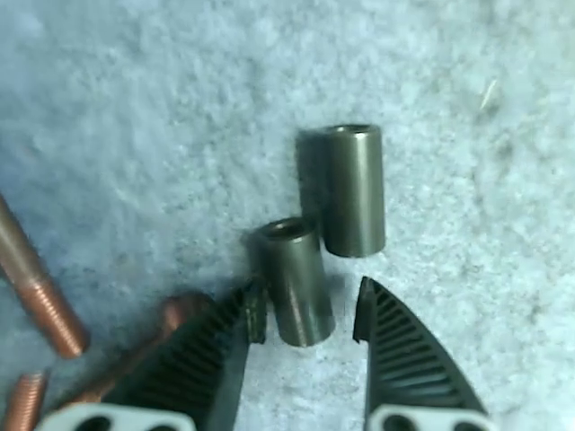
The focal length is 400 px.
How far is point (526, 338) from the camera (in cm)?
14.4
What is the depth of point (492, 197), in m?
0.127
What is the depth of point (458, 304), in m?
0.137
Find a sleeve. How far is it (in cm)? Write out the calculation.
Location: (296, 283)
Opposite edges: (280, 220), (303, 347)
Span in the image = √((303 - 280)² + (347 - 220)²) = 129 px
Real span ≈ 3.8 cm
Distance = focal length · real span / span in the image = 400 · 3.8 / 129 = 11.8 cm
